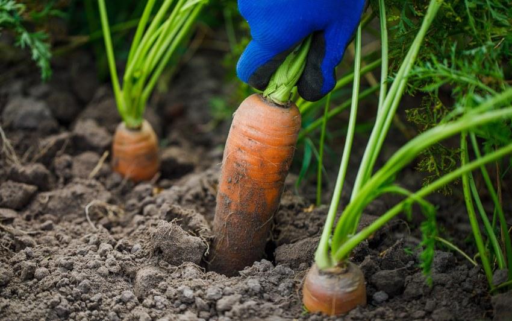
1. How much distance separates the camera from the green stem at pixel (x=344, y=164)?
44.7 centimetres
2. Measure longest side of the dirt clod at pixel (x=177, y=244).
3.2 centimetres
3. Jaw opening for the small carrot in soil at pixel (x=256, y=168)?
3.9 centimetres
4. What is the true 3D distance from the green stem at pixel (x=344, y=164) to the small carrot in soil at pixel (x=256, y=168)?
6.4 centimetres
